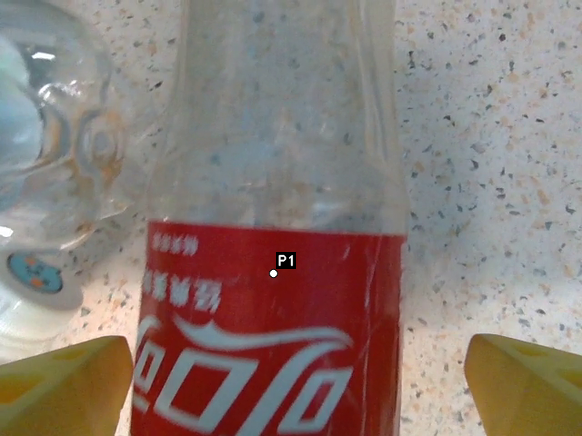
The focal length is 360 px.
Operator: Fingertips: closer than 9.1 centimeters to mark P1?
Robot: yes
